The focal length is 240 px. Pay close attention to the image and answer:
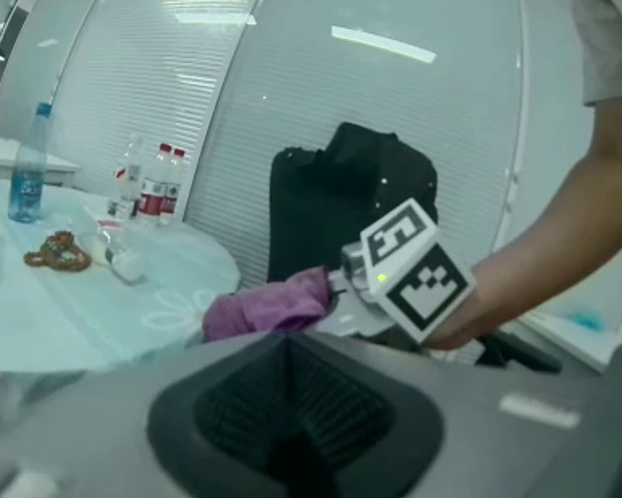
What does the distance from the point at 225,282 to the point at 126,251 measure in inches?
7.65

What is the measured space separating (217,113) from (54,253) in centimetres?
75.2

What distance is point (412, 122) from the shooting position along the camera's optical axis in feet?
2.499

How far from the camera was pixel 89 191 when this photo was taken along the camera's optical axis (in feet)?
2.871

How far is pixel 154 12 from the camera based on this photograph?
691 millimetres

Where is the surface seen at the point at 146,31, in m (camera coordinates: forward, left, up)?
(0.713, 0.763, 1.022)

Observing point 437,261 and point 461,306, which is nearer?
point 437,261

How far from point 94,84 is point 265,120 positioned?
100.1cm

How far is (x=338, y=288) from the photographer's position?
25.1 cm

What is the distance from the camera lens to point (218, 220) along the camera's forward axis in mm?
859

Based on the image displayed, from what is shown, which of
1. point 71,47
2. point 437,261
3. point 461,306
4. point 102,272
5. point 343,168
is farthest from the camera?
point 71,47

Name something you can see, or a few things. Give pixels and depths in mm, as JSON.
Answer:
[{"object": "cloth", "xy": [267, 306], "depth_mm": 223}]

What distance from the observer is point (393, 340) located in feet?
0.634

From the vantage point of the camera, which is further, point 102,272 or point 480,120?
point 480,120

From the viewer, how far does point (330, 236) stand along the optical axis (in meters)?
0.631

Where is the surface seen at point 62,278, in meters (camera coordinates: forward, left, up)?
(0.237, 0.336, -0.056)

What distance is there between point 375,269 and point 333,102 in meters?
0.775

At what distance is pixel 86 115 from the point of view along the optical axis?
80.3cm
